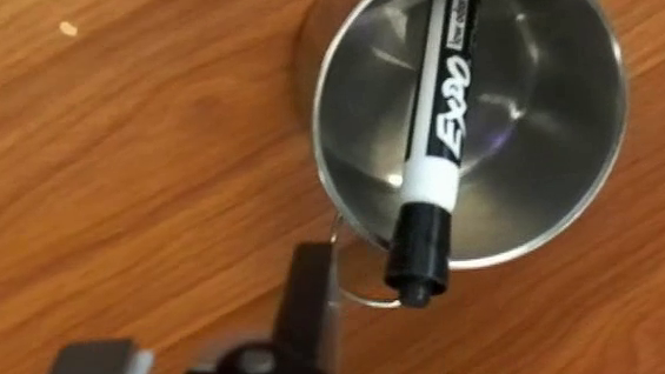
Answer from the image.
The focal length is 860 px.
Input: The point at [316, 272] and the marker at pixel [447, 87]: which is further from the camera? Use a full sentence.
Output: Looking at the point at [316, 272] and the marker at pixel [447, 87], the one further back is the marker at pixel [447, 87].
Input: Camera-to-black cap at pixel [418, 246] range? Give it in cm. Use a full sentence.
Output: The range from the camera to the black cap at pixel [418, 246] is 23.6 centimeters.
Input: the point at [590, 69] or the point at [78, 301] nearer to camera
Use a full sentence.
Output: Of the point at [590, 69] and the point at [78, 301], the one in front from the camera's view is the point at [590, 69].
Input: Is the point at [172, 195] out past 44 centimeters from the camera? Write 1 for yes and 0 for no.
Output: 0
